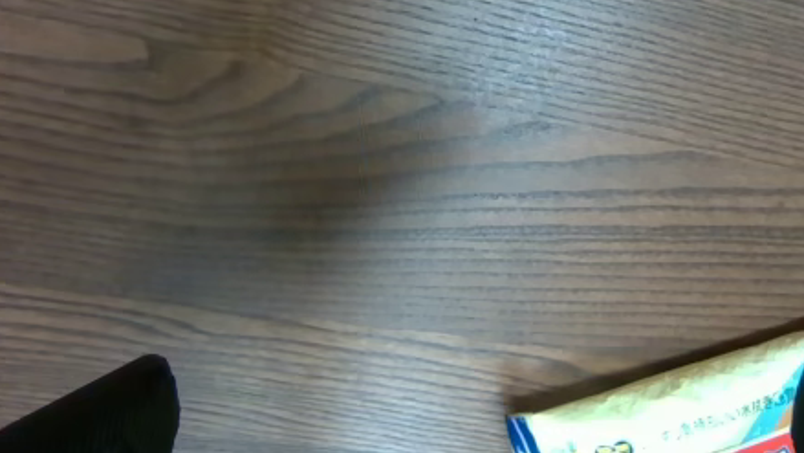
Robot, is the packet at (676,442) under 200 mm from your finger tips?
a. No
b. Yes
a
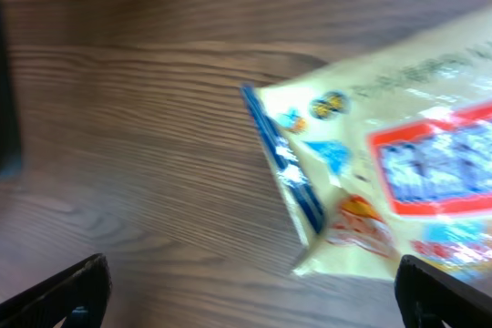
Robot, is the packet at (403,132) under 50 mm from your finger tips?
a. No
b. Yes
a
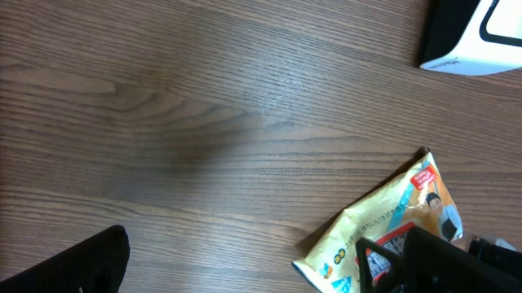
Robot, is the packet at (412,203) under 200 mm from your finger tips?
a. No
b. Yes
a
